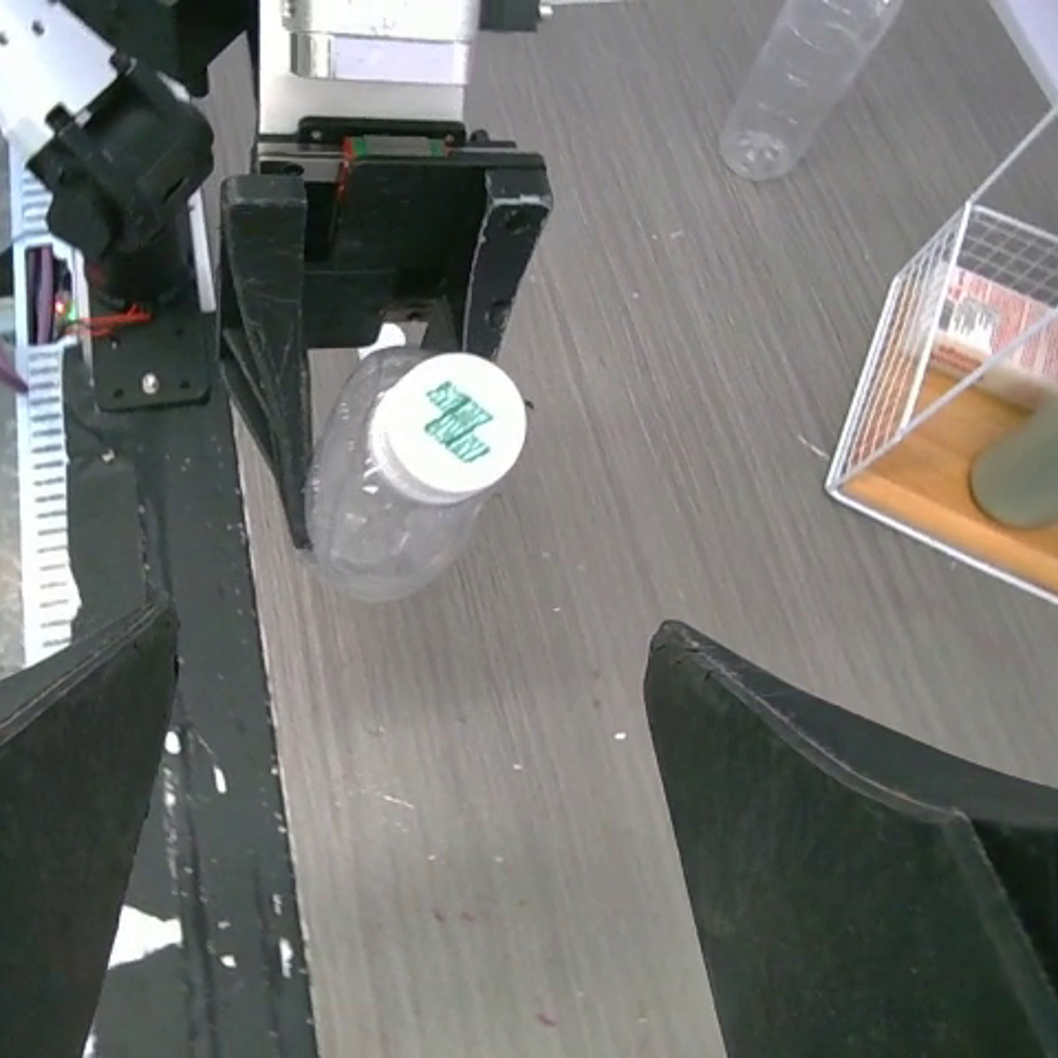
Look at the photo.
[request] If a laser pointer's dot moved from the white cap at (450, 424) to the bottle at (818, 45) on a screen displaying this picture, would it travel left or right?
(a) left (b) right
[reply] b
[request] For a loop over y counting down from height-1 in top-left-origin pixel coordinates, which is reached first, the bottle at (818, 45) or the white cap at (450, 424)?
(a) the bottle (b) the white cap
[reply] b
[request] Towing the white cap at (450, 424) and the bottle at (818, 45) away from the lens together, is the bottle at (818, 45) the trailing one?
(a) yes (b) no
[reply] b
